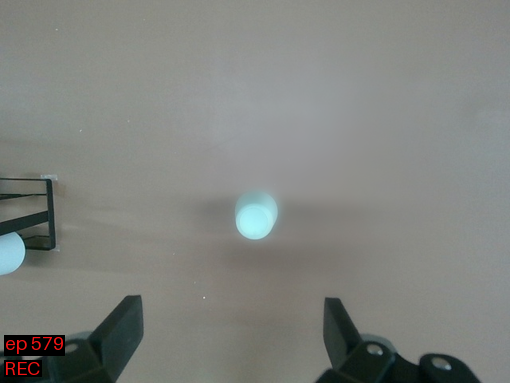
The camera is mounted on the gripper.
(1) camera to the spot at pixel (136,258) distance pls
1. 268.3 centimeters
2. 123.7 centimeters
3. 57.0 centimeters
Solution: 3
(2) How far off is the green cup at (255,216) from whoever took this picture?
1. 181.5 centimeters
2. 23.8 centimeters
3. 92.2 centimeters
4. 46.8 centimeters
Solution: 4
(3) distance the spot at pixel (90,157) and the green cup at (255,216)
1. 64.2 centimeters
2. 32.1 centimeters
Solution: 2
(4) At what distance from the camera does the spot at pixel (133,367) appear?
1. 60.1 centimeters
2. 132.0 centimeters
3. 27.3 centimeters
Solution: 1
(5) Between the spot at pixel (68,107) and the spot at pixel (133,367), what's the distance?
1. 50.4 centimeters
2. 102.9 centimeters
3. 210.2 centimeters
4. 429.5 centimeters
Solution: 1
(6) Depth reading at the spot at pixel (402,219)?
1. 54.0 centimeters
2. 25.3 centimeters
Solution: 1
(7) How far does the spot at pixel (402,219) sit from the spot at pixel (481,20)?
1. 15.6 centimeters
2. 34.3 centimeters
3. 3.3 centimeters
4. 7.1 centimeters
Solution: 2
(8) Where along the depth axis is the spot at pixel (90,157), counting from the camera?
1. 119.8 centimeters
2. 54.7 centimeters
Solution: 2
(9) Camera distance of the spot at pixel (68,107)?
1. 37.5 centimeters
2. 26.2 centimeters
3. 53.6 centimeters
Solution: 3
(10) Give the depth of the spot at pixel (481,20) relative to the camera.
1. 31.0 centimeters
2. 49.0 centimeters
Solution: 2
